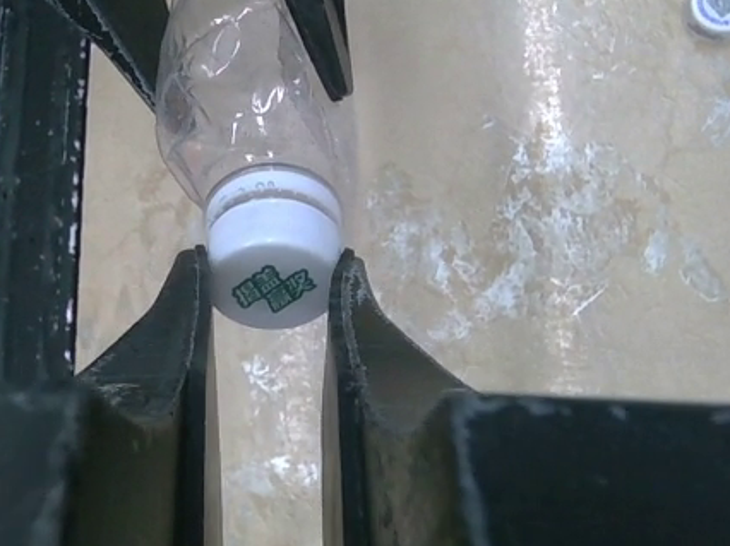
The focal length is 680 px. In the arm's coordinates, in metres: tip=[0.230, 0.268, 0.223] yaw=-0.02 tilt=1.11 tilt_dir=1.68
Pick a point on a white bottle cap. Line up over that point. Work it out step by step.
White bottle cap: at (724, 7)
Spot straight below the gripper: (276, 269)
Offset right in the picture ≈ 0.169 m
Offset up in the picture ≈ 0.137 m
Picture right, in the arm's axes = (cos(yaw), sin(yaw)) = (cos(-0.02), sin(-0.02)) = (1.000, -0.020)
Picture up, in the arm's axes = (-sin(yaw), cos(yaw)) = (0.020, 1.000)
Move = offset right × picture right + offset up × picture up = 0.169 × (1.000, -0.020) + 0.137 × (0.020, 1.000) = (0.172, 0.134) m
Target = tip + move = (0.230, 0.268) + (0.172, 0.134) = (0.402, 0.402) m
Distance to move = √(0.172² + 0.134²) = 0.218 m
Already lined up (within 0.02 m)? 0.218 ≥ 0.02, so no
